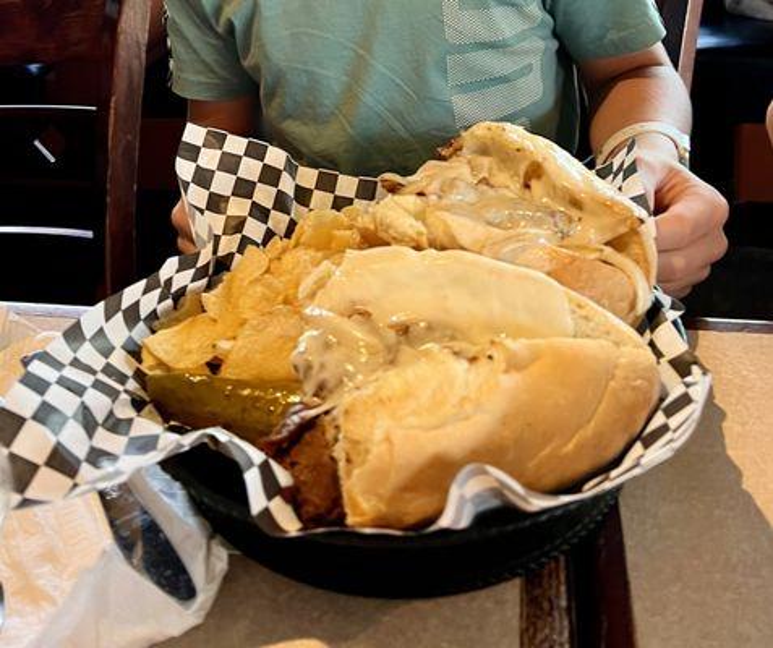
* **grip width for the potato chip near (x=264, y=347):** 0.039 m
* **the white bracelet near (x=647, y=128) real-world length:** 0.060 m
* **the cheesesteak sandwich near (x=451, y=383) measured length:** 0.186 m
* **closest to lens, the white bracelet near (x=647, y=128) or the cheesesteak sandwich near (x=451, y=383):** The cheesesteak sandwich
